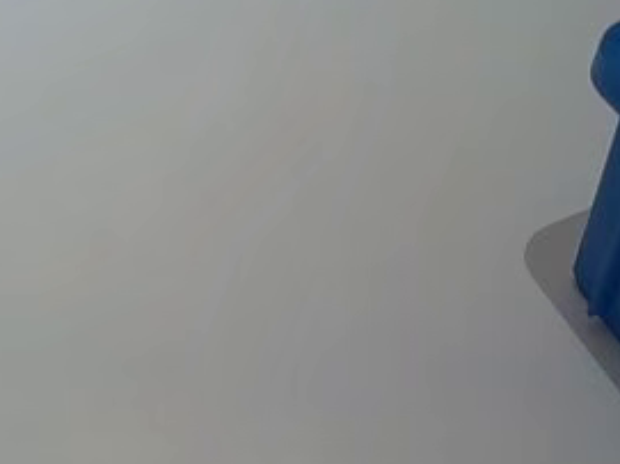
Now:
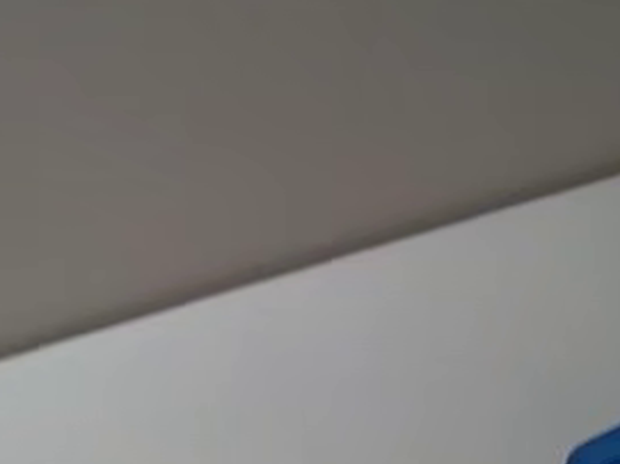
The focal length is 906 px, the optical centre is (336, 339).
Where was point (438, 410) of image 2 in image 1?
[411, 48]
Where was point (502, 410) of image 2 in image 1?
[490, 54]
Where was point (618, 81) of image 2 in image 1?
out of view
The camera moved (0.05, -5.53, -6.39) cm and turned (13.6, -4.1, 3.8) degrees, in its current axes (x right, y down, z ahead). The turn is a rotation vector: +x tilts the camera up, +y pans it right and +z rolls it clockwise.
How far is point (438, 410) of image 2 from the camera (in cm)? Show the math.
Match in image 1: (411, 48)
Lens distortion: small
Without the rotation = (411, 48) rotated by (-13.6, 4.1, -3.8) degrees = (460, 265)
Disparity in y = 265 - 410 = -145 px
Pixels from centre = 265 - 339 = -74 px
Depth = (focal length * move down - pixels from centre * move ahead) / disparity = (906 * (-5.53) - (-74) * (-6.39)) / (-145) = (-5010.18 - 472.86) / (-145) = -5483.04 / (-145) = 37.8 cm
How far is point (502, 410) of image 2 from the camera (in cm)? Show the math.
Match in image 1: (490, 54)
Lens distortion: small
Without the rotation = (490, 54) rotated by (-13.6, 4.1, -3.8) degrees = (537, 264)
Disparity in y = 264 - 410 = -146 px
Pixels from centre = 264 - 339 = -75 px
Depth = (focal length * move down - pixels from centre * move ahead) / disparity = (906 * (-5.53) - (-75) * (-6.39)) / (-146) = (-5010.18 - 479.25) / (-146) = -5489.43 / (-146) = 37.6 cm
